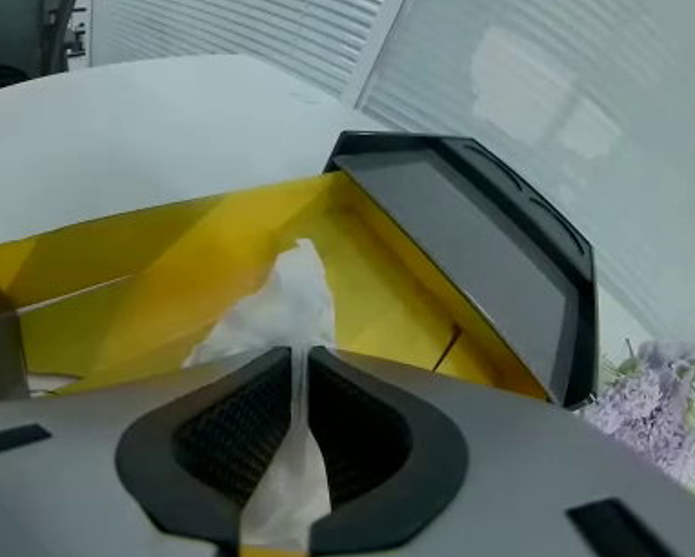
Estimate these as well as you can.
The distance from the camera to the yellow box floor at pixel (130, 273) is 12.3 centimeters.
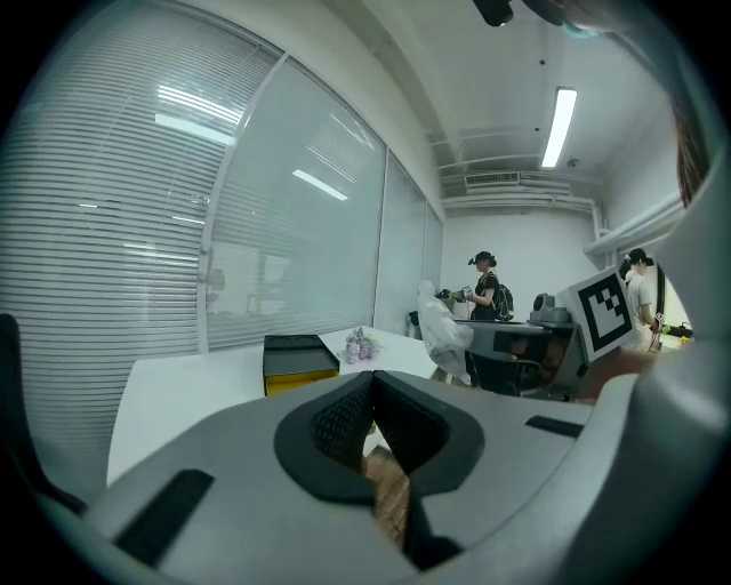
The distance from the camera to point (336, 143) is 84.2 centimeters.
